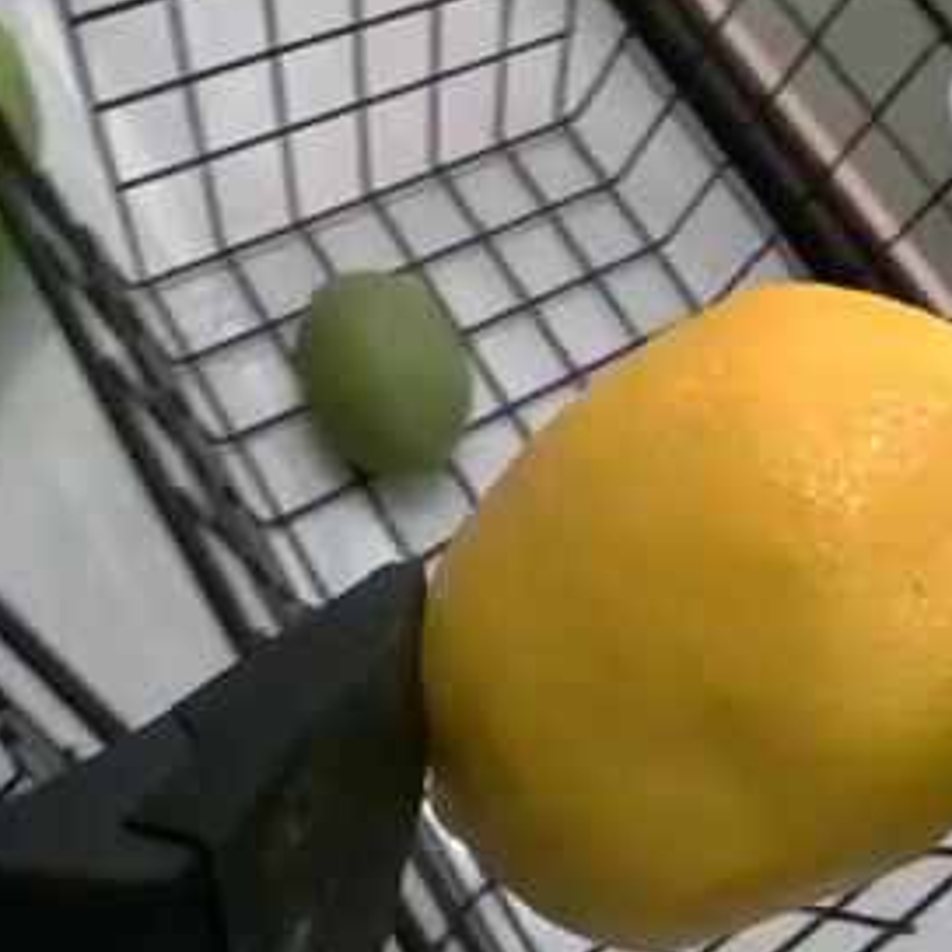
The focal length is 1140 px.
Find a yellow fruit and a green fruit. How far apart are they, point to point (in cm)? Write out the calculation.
Yellow fruit: at (757, 586), depth: about 8.2 cm
Green fruit: at (376, 341), depth: about 31.1 cm
Difference across the image: about 8.2 cm
Depth difference = 31.1 - 8.2 = 22.9 cm
Straight-line distance = sqrt(difference across the image^2 + depth difference^2) = sqrt(8.2^2 + 22.9^2) = 24.3 cm
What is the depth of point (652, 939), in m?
0.09
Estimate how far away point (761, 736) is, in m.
0.08
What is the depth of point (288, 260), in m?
0.37
